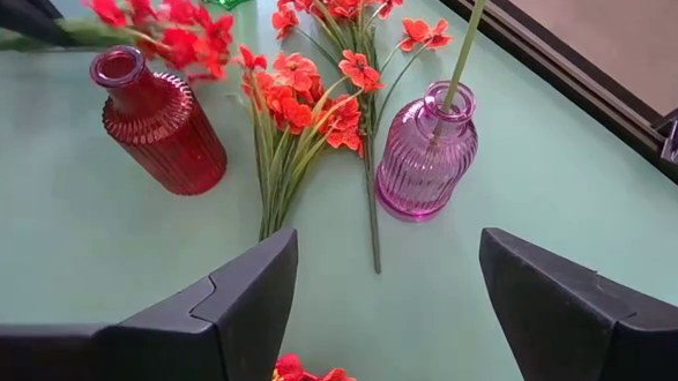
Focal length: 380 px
Which horizontal direction in the frame leads the orange-red flower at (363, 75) to the red vase at (155, 121)?
=> left
Hey, the gripper's getting a bit close to the pink vase at (432, 136) — which way should it scoot sideways to back off?
=> left
Tell me if the pink vase at (432, 136) is up or down from the orange-red flower in this photo.
=> down
